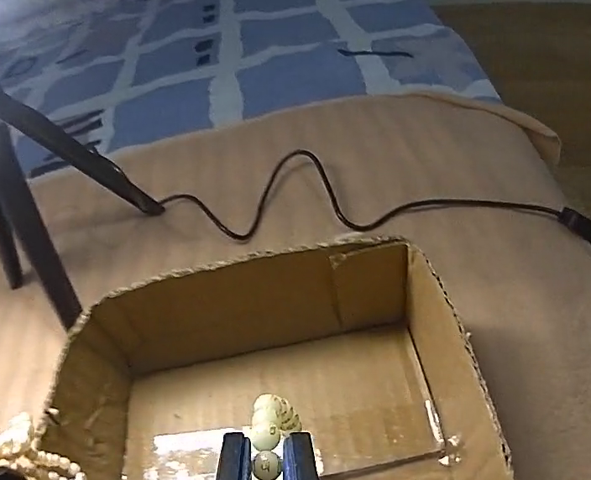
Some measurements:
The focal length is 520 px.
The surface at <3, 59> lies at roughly 86.1 centimetres from the camera.
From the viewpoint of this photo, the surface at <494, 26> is 126.6 centimetres away.
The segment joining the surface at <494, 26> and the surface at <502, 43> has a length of 11.6 centimetres.
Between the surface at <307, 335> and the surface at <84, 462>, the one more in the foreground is the surface at <84, 462>.
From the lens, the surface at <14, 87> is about 71.1 centimetres away.
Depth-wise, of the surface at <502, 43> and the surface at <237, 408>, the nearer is the surface at <237, 408>.
